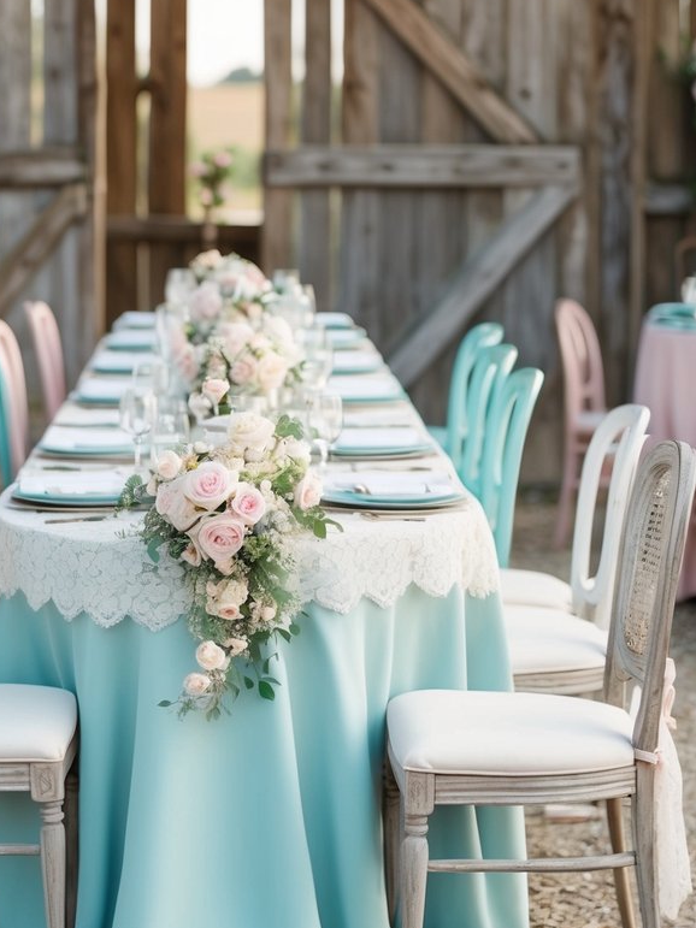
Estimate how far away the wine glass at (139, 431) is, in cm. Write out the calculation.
Edges: (138, 384), (138, 470)
Real span ≈ 18.2 cm
Apparent span = 470 − 384 = 86 px
Focal length ≈ 1770 px
Depth = focal length × real span / apparent span = 1770 × 18.2 / 86 = 374.6 cm
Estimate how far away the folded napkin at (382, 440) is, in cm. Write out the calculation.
Edges: (332, 445), (434, 443)
Real span ≈ 23.2 cm
Apparent span = √((434 − 332)² + (445 − 443)²) = 102 px
Depth = focal length × real span / apparent span = 1770 × 23.2 / 102 = 402.6 cm
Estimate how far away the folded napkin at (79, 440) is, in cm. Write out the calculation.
Edges: (40, 440), (133, 444)
Real span ≈ 21.4 cm
Apparent span = √((133 − 40)² + (444 − 440)²) = 93 px
Depth = focal length × real span / apparent span = 1770 × 21.4 / 93 = 407.3 cm
